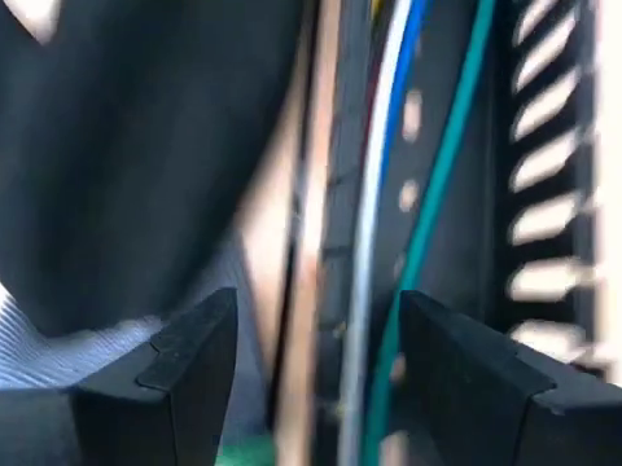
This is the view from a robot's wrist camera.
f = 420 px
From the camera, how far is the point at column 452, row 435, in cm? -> 8
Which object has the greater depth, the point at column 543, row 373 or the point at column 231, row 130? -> point at column 231, row 130
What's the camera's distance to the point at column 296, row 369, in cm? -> 13
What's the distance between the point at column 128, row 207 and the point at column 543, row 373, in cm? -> 12
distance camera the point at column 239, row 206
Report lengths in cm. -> 14
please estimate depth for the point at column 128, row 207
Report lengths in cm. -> 14
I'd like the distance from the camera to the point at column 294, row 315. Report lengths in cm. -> 13
